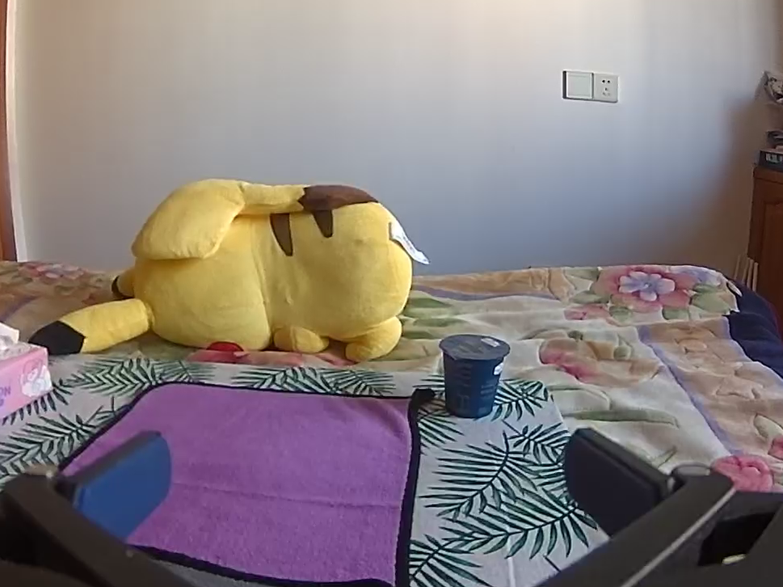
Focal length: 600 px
- Suppose the yellow plush slid a tiny bit left within the picture. Would its on-screen distance from the dark blue cup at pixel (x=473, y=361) grow?
- Yes
- Were this image turned on its side clockwise, would the yellow plush be shown above or below the dark blue cup?
- Above
- If you convert top-origin pixel y to y-up coordinates using y' = height - y, which has the smaller y', the yellow plush or the dark blue cup?
- The dark blue cup
